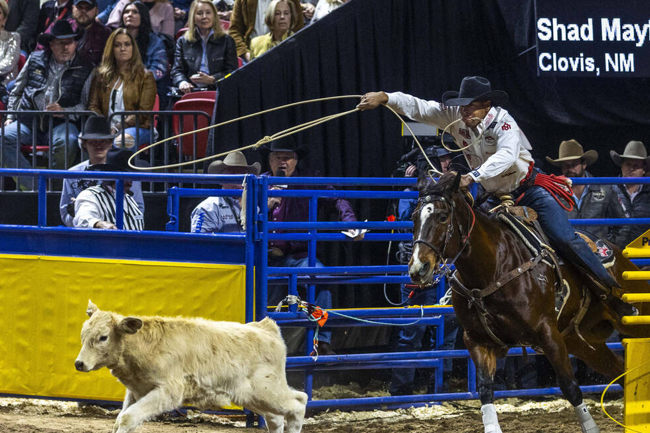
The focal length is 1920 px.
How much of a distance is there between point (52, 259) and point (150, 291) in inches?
34.2

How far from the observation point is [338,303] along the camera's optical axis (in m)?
18.5

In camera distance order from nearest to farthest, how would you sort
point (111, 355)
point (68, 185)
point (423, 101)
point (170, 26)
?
point (111, 355), point (423, 101), point (68, 185), point (170, 26)

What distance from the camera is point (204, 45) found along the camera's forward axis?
21935 millimetres

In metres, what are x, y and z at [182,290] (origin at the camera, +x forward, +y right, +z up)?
(14.75, -1.09, -0.57)

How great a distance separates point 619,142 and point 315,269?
7085mm

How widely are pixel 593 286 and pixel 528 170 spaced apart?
982mm

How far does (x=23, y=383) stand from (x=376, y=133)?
17.1 ft

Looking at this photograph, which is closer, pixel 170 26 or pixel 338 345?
pixel 338 345

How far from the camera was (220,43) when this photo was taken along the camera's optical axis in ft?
70.9

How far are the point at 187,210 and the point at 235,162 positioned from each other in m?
1.10

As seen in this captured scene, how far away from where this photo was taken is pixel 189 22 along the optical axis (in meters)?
21.9

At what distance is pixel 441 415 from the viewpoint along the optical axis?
53.2 ft

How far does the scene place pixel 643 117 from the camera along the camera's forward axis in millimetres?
20320

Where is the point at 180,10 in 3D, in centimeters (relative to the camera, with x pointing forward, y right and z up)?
(2458, -185, 265)

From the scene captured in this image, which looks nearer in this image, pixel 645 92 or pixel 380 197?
pixel 380 197

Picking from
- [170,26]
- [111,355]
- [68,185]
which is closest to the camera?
[111,355]

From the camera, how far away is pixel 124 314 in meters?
14.8

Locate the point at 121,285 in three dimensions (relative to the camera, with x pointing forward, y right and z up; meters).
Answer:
(14.93, -1.59, -0.54)

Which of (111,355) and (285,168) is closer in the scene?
(111,355)

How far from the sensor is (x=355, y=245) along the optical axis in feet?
61.5

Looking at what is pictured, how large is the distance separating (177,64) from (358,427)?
8123 mm

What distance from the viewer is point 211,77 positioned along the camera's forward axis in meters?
21.6
